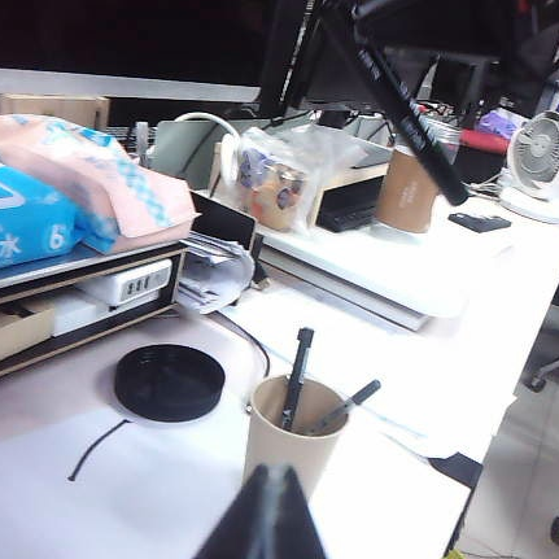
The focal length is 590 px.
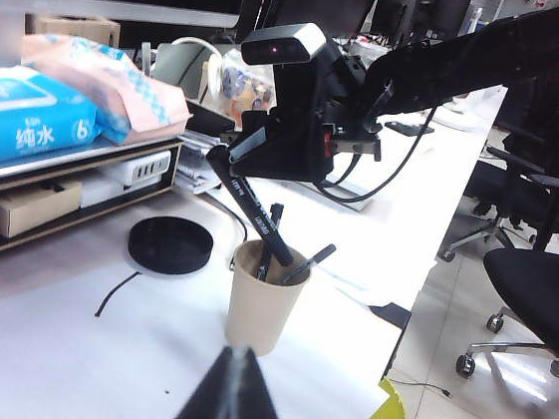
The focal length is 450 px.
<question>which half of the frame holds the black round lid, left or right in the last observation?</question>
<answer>left</answer>
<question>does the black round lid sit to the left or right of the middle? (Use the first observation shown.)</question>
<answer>left</answer>
